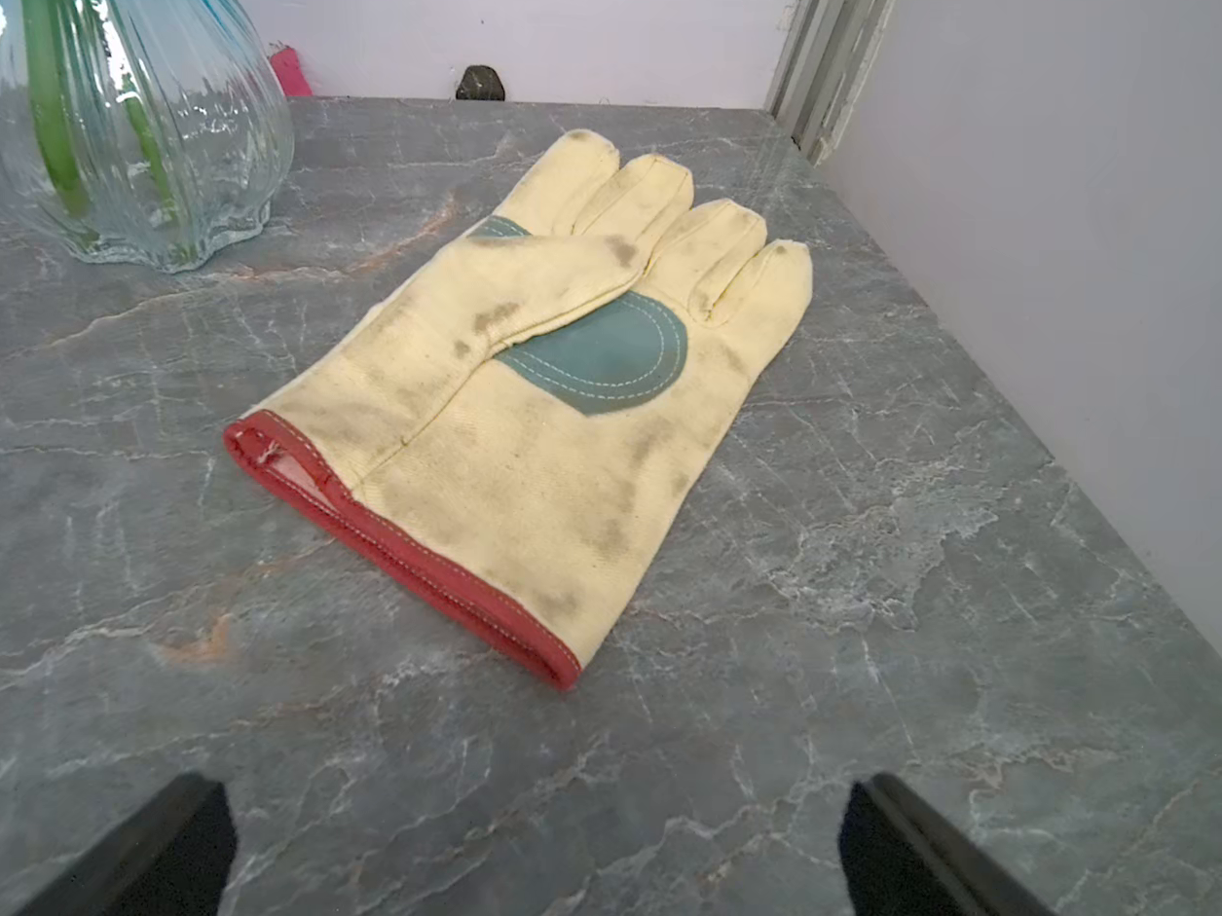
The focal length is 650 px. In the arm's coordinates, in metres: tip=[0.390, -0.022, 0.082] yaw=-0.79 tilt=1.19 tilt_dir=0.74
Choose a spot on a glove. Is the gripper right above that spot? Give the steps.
Glove: pixel (508, 487)
Spot straight below the gripper: (499, 906)
Offset right in the image ≈ -0.002 m
Offset up in the image ≈ 0.098 m
Image right, in the arm's axes = (cos(yaw), sin(yaw)) = (cos(-0.79), sin(-0.79)) = (0.704, -0.710)
Image up, in the arm's axes = (-sin(yaw), cos(yaw)) = (0.710, 0.704)
Move = offset right × image right + offset up × image up = -0.002 × (0.704, -0.710) + 0.098 × (0.710, 0.704) = (0.068, 0.070) m
Goal = tip + move = (0.390, -0.022) + (0.068, 0.070) = (0.458, 0.048) m
Distance to move = √(0.068² + 0.070²) = 0.098 m
Lined up (within 0.02 m)? 0.098 ≥ 0.02, so no
